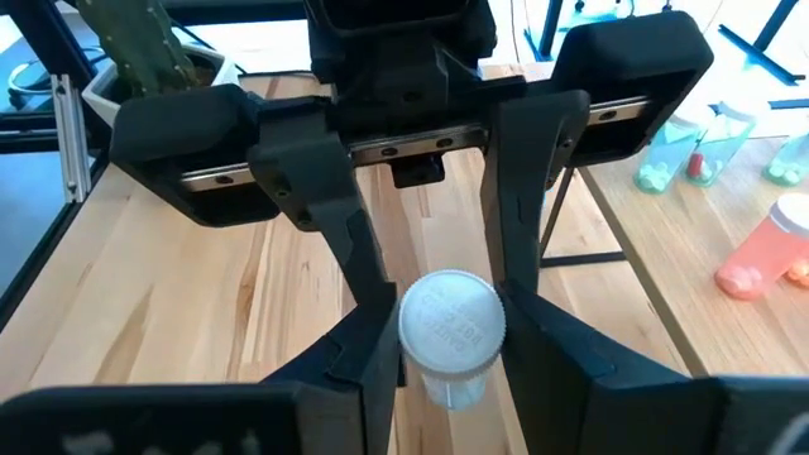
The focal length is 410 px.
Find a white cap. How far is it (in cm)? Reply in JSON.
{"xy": [450, 310], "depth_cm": 9.7}
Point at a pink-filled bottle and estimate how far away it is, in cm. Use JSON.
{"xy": [774, 248], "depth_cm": 20.5}
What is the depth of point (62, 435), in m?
0.036
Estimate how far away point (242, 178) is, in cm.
14.9
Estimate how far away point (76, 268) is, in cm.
42.7
